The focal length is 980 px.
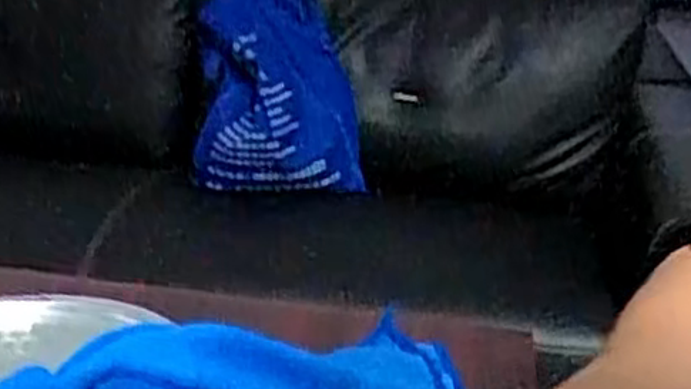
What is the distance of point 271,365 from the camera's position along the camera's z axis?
386mm

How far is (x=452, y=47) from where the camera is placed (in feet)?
6.045

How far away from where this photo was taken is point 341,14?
1.685 metres

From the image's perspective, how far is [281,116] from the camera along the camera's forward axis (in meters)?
1.615

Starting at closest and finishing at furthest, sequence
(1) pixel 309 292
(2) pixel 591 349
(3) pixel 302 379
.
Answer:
1. (3) pixel 302 379
2. (2) pixel 591 349
3. (1) pixel 309 292

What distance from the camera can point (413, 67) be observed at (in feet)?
5.846

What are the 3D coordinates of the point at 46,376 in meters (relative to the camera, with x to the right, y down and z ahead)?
(-0.117, 0.071, 0.375)

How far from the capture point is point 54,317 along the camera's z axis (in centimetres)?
56.2

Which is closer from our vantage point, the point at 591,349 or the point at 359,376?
the point at 359,376

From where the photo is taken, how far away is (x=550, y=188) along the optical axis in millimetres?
1844

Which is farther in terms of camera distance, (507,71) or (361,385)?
(507,71)

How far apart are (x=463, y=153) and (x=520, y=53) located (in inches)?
8.62

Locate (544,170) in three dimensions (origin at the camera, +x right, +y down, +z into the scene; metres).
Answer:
(0.371, -0.045, 1.833)

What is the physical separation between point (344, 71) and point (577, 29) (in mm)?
553

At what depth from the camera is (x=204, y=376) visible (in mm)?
373

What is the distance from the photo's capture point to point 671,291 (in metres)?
0.276

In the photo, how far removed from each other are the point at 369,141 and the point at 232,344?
1398mm

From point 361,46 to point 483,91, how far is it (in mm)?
302

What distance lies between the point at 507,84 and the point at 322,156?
1.575 feet

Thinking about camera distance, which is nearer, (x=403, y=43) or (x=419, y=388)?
(x=419, y=388)

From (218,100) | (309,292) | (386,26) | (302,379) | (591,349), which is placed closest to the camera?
(302,379)

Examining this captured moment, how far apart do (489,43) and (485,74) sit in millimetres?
67

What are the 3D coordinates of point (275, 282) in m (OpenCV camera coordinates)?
(-0.144, 0.182, 2.004)
